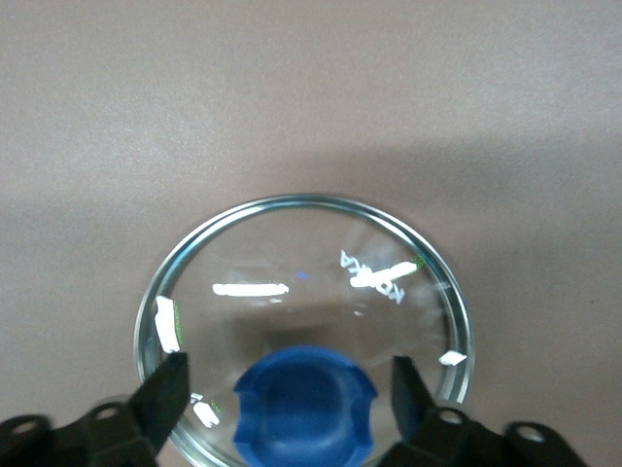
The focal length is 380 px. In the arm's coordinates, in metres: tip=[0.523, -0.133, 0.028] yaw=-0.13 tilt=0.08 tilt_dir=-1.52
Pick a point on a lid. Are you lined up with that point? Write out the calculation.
Lid: pixel (312, 292)
Spot straight below the gripper: (290, 380)
Error right in the image ≈ 0.010 m
Error up in the image ≈ 0.029 m
Image right, in the arm's axes = (cos(yaw), sin(yaw)) = (cos(-0.13), sin(-0.13)) = (0.992, -0.130)
Image up, in the arm's axes = (-sin(yaw), cos(yaw)) = (0.130, 0.992)
Move = error right × image right + error up × image up = 0.010 × (0.992, -0.130) + 0.029 × (0.130, 0.992) = (0.014, 0.027) m
Target = tip + move = (0.523, -0.133) + (0.014, 0.027) = (0.537, -0.106) m
Length of the move = √(0.014² + 0.027²) = 0.030 m
Lined up (within 0.02 m)? 0.030 ≥ 0.02, so no
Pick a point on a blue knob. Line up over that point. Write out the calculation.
Blue knob: pixel (305, 405)
Spot straight below the gripper: (290, 380)
Error right in the image ≈ 0.006 m
Error up in the image ≈ -0.003 m
Image right, in the arm's axes = (cos(yaw), sin(yaw)) = (cos(-0.13), sin(-0.13)) = (0.992, -0.130)
Image up, in the arm's axes = (-sin(yaw), cos(yaw)) = (0.130, 0.992)
Move = error right × image right + error up × image up = 0.006 × (0.992, -0.130) + (-0.003) × (0.130, 0.992) = (0.006, -0.004) m
Target = tip + move = (0.523, -0.133) + (0.006, -0.004) = (0.529, -0.137) m
Length of the move = √(0.006² + (-0.004)²) = 0.007 m
Lined up before moving (within 0.02 m)? 0.007 < 0.02, so yes
